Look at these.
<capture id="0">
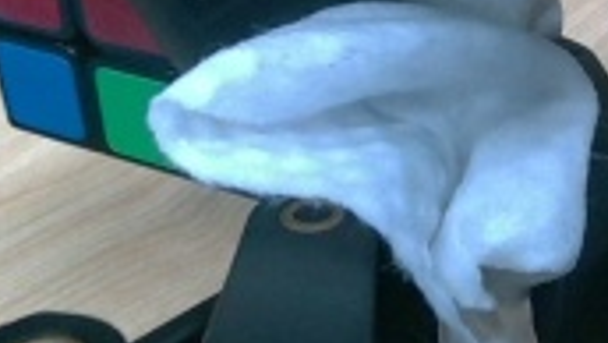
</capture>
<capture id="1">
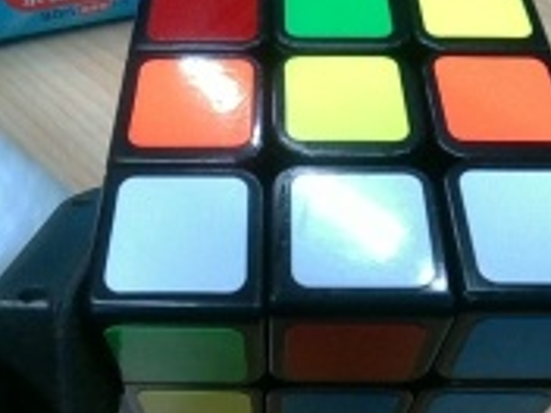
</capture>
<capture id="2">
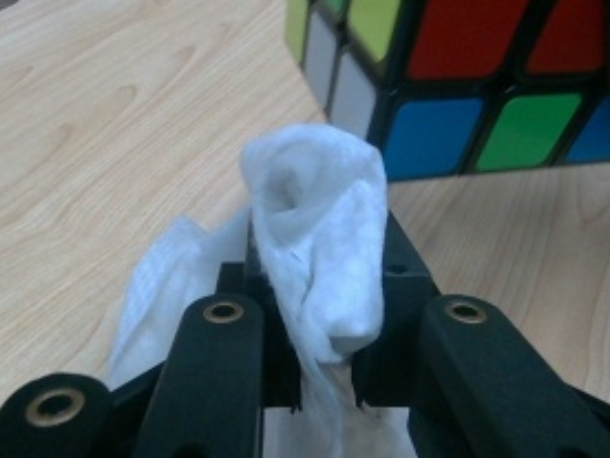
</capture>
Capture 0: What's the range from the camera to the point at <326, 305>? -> About 79 mm
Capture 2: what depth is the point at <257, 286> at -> About 81 mm
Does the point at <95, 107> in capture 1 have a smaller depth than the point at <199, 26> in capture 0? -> No
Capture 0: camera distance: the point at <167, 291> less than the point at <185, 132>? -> No
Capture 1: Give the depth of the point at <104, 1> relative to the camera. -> About 272 mm
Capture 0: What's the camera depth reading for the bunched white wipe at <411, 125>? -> About 94 mm
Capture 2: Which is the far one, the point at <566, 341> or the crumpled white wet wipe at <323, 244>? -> The point at <566, 341>
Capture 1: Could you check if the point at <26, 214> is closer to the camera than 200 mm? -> Yes
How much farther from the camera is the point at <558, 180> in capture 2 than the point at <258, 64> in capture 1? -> 136 mm
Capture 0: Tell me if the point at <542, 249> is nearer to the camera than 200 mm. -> Yes
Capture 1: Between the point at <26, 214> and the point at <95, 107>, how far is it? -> About 161 mm
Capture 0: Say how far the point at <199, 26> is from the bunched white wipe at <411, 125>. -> About 35 mm
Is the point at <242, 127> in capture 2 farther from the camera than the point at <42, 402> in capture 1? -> Yes
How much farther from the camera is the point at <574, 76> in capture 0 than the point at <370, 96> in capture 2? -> 23 mm
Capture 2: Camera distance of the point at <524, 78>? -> About 72 mm
